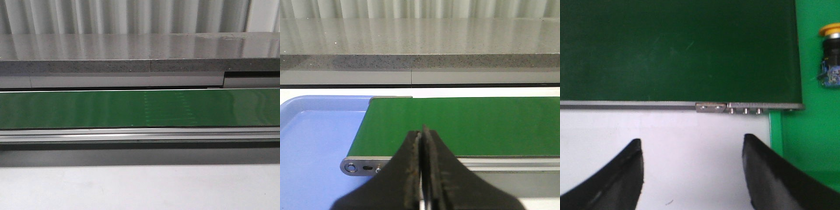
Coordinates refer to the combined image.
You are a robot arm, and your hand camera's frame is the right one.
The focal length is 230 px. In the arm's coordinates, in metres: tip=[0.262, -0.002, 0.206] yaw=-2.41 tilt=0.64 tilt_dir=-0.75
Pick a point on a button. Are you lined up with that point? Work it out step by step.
Button: at (831, 56)
Going straight down, the gripper lands at: (705, 155)
Offset right in the image ≈ 0.157 m
Offset up in the image ≈ 0.109 m
Image right, in the arm's axes = (cos(yaw), sin(yaw)) = (cos(-2.41), sin(-2.41)) = (-0.744, -0.668)
Image up, in the arm's axes = (-sin(yaw), cos(yaw)) = (0.668, -0.744)
Move = offset right × image right + offset up × image up = 0.157 × (-0.744, -0.668) + 0.109 × (0.668, -0.744) = (-0.044, -0.186) m
Goal = tip + move = (0.262, -0.002) + (-0.044, -0.186) = (0.218, -0.188) m
Length of the move = √((-0.044)² + (-0.186)²) = 0.191 m
Lined up (within 0.02 m)? 0.191 ≥ 0.02, so no
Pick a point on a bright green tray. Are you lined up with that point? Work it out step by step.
Bright green tray: at (815, 143)
Going straight down, the gripper lands at: (705, 155)
Offset right in the image ≈ 0.127 m
Offset up in the image ≈ 0.010 m
Image right, in the arm's axes = (cos(yaw), sin(yaw)) = (cos(-2.41), sin(-2.41)) = (-0.744, -0.668)
Image up, in the arm's axes = (-sin(yaw), cos(yaw)) = (0.668, -0.744)
Move = offset right × image right + offset up × image up = 0.127 × (-0.744, -0.668) + 0.010 × (0.668, -0.744) = (-0.088, -0.092) m
Goal = tip + move = (0.262, -0.002) + (-0.088, -0.092) = (0.174, -0.094) m
Length of the move = √((-0.088)² + (-0.092)²) = 0.127 m
Lined up (within 0.02 m)? 0.127 ≥ 0.02, so no
